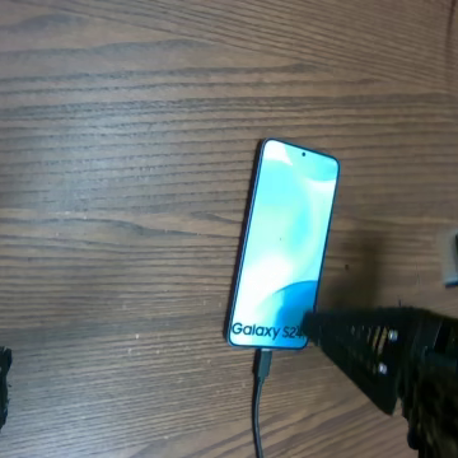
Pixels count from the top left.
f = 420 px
Along the tool axis, the phone at (280, 265) sits beyond the tool tip by 203 millimetres.
I need to move sideways to line up with the phone at (280, 265), and the move is 53 millimetres to the right.
